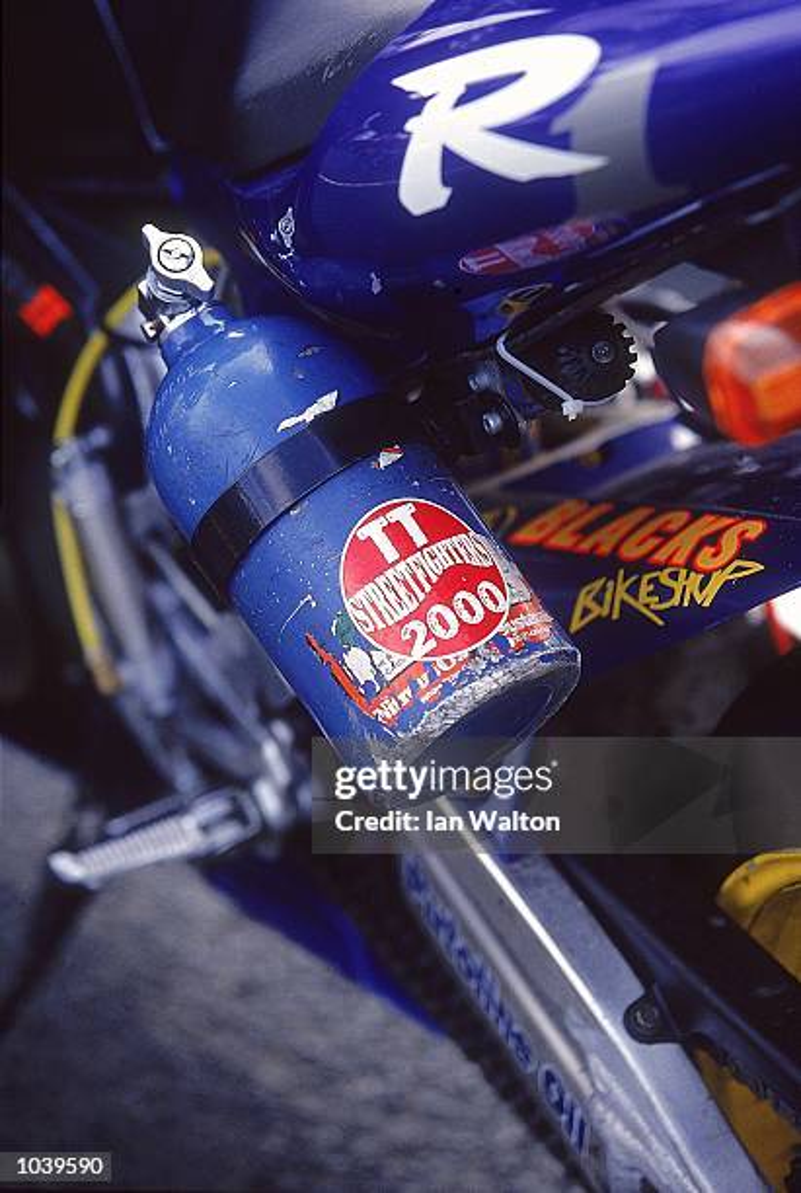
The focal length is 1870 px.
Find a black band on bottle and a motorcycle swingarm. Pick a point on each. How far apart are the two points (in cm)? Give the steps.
Black band on bottle: at (295, 478), depth ≈ 86.5 cm
Motorcycle swingarm: at (573, 1022), depth ≈ 98.1 cm
Gap across the image ≈ 31.1 cm
Depth gap = 98.1 − 86.5 = 11.6 cm
Distance = √(gap across the image² + depth gap²) = √(31.1² + 11.6²) = 33.2 cm
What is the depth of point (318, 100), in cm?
93.6
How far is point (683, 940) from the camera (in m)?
0.96
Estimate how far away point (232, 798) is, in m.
1.27
